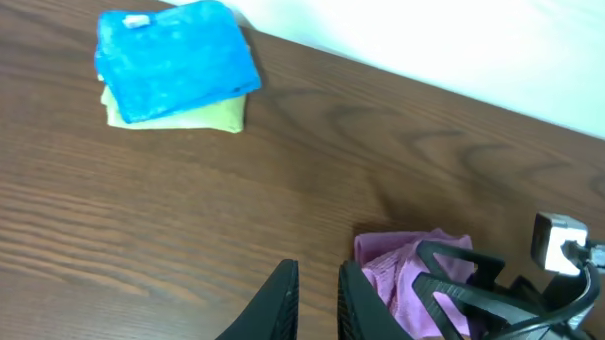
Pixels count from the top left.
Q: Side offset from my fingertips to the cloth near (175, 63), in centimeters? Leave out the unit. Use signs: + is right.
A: -15.3
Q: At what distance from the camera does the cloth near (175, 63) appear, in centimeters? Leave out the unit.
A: 34.8
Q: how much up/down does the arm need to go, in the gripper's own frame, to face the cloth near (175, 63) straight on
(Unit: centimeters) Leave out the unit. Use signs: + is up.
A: 1.3
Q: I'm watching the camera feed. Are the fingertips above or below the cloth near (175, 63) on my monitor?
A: below
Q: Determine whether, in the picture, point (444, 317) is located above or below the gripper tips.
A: below
